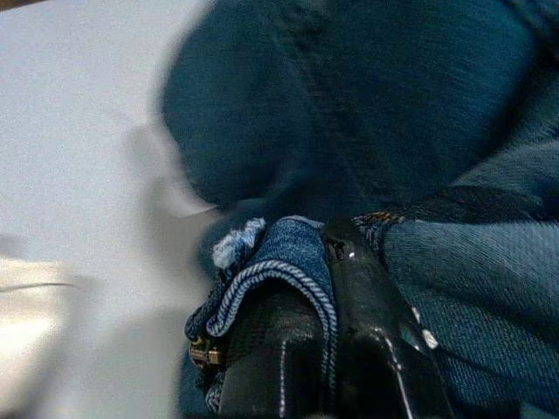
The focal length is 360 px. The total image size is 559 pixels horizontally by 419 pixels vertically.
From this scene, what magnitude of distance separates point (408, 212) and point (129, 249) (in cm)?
15.1

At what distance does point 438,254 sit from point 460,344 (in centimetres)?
1.9

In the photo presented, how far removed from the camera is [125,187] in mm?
214

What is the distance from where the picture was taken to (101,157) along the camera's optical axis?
22.8 cm

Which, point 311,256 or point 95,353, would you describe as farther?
point 95,353

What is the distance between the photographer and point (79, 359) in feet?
0.50

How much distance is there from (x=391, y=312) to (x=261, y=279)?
0.075 ft

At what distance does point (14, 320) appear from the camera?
15.0 cm

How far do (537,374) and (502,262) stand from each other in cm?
2.3

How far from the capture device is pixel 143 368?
15.5 centimetres

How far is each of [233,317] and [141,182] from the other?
17.4cm

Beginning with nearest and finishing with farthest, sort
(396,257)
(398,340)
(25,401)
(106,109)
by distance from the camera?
(398,340) → (396,257) → (25,401) → (106,109)

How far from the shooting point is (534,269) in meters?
0.07

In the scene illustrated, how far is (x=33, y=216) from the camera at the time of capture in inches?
7.68

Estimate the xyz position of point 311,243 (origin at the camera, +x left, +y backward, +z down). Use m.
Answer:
(-0.006, -0.075, 0.007)

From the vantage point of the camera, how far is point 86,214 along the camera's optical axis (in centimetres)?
19.9

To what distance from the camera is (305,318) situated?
6.1cm

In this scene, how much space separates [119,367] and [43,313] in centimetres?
4.2

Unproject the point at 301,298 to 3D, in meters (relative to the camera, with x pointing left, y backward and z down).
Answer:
(-0.003, -0.063, 0.016)

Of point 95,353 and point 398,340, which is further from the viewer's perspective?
point 95,353

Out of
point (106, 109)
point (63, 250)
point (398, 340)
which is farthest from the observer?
point (106, 109)

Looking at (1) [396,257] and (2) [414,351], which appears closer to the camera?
(2) [414,351]

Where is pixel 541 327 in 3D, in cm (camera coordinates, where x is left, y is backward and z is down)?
(-4.9, -6.8, 2.2)
